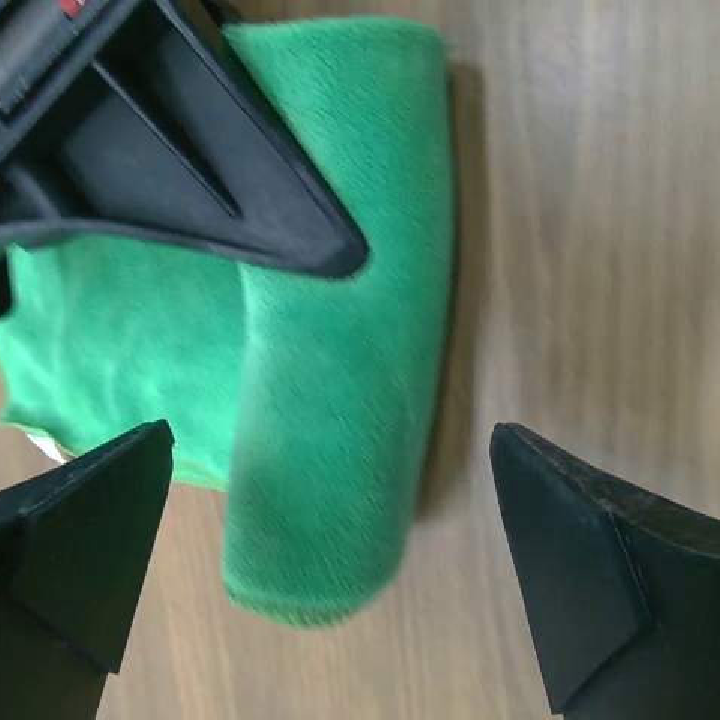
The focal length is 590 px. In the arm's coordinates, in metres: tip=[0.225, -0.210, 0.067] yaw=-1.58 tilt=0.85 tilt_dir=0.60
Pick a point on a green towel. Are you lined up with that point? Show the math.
Green towel: at (291, 381)
Going straight down, the gripper lands at: (340, 427)
Error right in the picture ≈ -0.014 m
Error up in the picture ≈ 0.011 m
Picture right, in the arm's axes = (cos(yaw), sin(yaw)) = (cos(-1.58), sin(-1.58)) = (-0.009, -1.000)
Picture up, in the arm's axes = (-sin(yaw), cos(yaw)) = (1.000, -0.009)
Move = error right · picture right + error up · picture up = -0.014 · (-0.009, -1.000) + 0.011 · (1.000, -0.009) = (0.011, 0.014) m
Goal = tip + move = (0.225, -0.210) + (0.011, 0.014) = (0.236, -0.196) m
Length of the move = √(0.011² + 0.014²) = 0.018 m
Lined up (within 0.02 m)? 0.018 < 0.02, so yes
